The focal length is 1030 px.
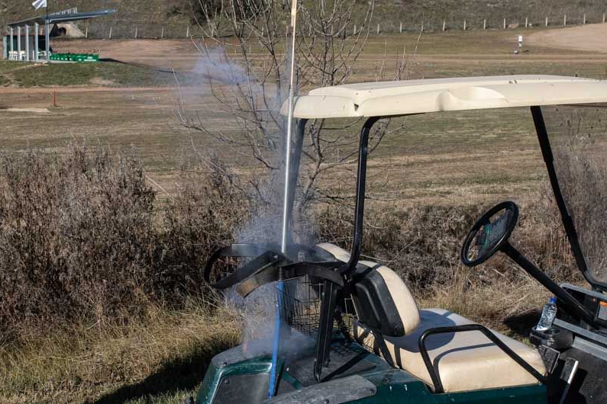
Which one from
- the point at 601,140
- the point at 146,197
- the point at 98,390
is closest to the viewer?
the point at 601,140

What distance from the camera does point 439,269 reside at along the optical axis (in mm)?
9162

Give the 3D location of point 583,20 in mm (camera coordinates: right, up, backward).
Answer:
(21147, 13692, -78091)

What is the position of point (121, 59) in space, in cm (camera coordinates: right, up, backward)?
(-869, 678, -4887)

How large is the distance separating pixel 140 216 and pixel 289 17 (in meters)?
1.92

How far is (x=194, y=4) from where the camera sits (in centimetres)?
923

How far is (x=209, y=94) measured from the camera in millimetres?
8723

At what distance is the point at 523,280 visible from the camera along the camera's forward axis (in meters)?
9.03

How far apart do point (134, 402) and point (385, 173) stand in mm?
12029

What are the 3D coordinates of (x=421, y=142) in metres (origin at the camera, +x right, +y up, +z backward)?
(2.58, 1.30, -22.69)

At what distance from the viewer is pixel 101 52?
54177mm

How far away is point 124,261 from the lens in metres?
7.73

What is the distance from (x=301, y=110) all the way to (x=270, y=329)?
153 centimetres

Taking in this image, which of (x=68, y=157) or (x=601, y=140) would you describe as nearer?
(x=601, y=140)

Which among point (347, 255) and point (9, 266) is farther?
point (9, 266)

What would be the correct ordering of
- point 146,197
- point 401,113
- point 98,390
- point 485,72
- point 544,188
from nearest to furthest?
point 401,113 < point 98,390 < point 146,197 < point 544,188 < point 485,72

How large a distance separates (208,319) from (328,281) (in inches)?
131

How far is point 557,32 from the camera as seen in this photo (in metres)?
70.5

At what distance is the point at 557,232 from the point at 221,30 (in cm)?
357

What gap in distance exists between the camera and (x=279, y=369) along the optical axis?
4.74 m

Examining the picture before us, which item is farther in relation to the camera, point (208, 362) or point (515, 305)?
point (515, 305)

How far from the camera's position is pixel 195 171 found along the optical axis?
8.78m

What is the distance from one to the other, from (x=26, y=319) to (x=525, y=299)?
3.90 meters
